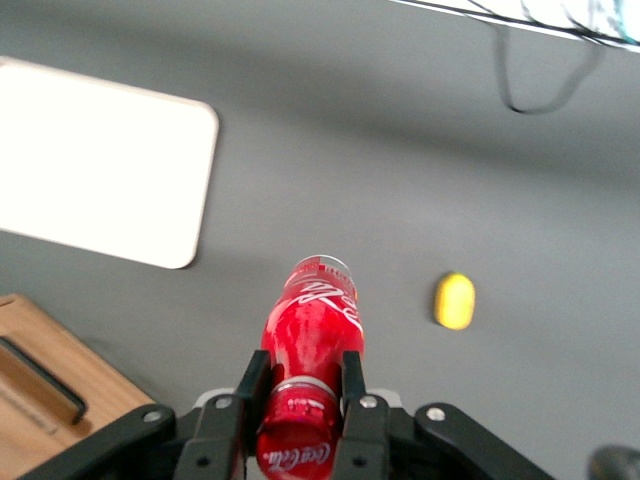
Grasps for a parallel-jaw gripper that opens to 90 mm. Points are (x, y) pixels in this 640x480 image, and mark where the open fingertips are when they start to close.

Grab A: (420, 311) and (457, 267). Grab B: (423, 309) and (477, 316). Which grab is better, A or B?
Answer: B

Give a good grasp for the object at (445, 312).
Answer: [[434, 321], [469, 276]]

